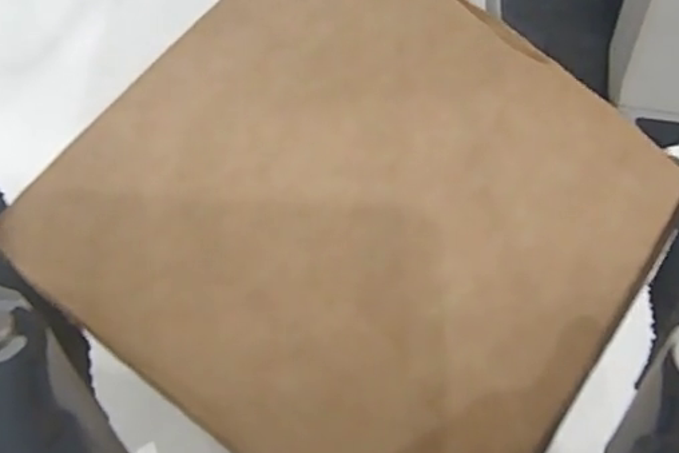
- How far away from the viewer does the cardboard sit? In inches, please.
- Somewhere near 3.8 inches.
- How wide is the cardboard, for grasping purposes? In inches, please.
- My estimate is 3.2 inches.
